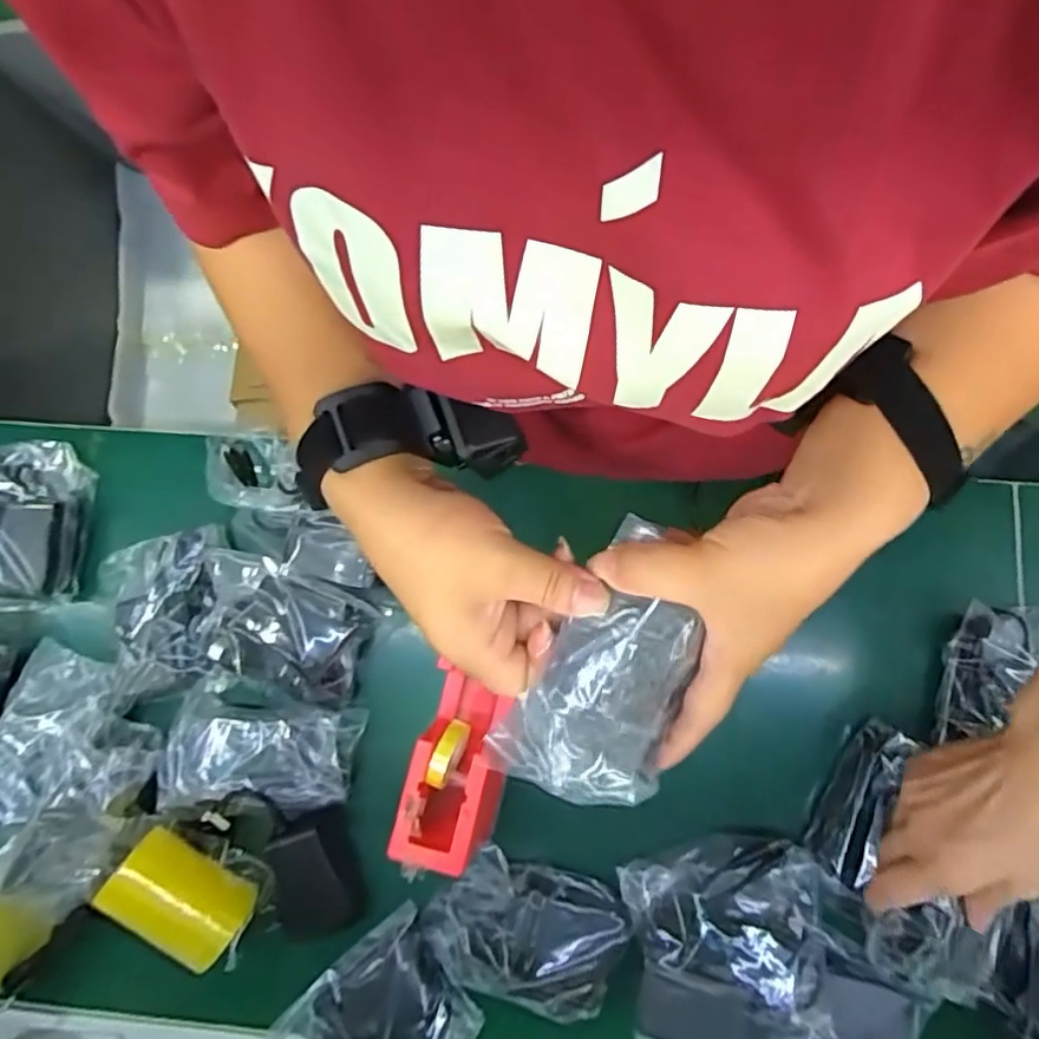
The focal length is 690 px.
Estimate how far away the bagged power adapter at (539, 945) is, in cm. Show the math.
Endpoints: (431, 899), (616, 966)
Real span ≈ 12.4 cm
Apparent span = √((616 - 431)² + (966 - 899)²) = 197 px
Depth = focal length · real span / apparent span = 690 · 12.4 / 197 = 43.4 cm
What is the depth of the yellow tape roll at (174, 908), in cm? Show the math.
Endpoints: (122, 861), (238, 937)
Real span ≈ 8.9 cm
Apparent span = √((238 - 122)² + (937 - 861)²) = 139 px
Depth = focal length · real span / apparent span = 690 · 8.9 / 139 = 44.2 cm
